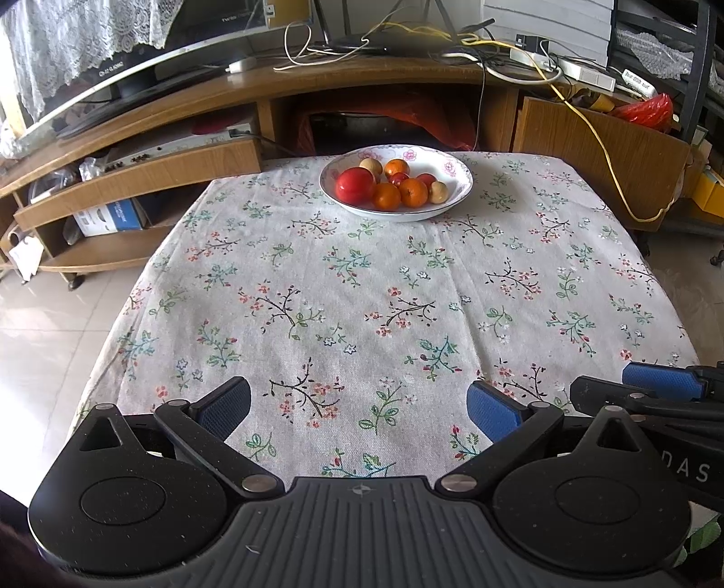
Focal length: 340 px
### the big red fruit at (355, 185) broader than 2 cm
Yes

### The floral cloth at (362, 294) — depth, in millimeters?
304 mm

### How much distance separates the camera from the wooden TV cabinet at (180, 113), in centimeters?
39.0 cm

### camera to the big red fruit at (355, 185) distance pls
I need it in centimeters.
33.5 cm

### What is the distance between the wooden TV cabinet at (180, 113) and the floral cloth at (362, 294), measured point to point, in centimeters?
39.4 cm

